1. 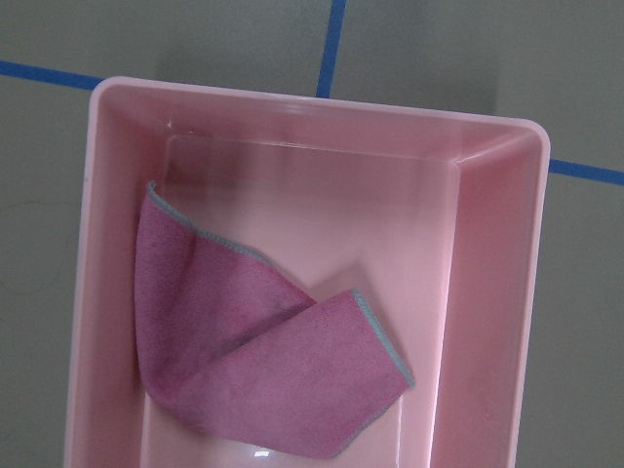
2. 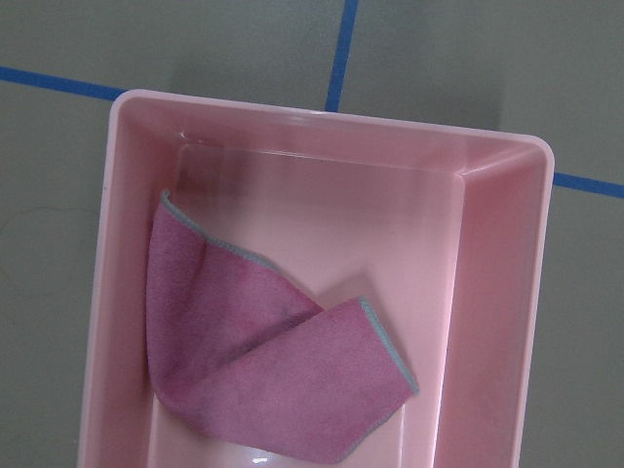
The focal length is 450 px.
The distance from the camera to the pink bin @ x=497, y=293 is 29.0cm.
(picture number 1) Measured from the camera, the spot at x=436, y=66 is 34.0cm away.
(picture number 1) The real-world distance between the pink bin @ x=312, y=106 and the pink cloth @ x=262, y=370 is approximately 18.2cm.
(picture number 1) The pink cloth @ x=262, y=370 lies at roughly 31.2cm from the camera.
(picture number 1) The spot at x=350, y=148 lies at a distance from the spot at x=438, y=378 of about 18.8cm.
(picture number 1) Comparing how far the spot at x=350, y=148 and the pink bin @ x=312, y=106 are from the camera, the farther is the spot at x=350, y=148.
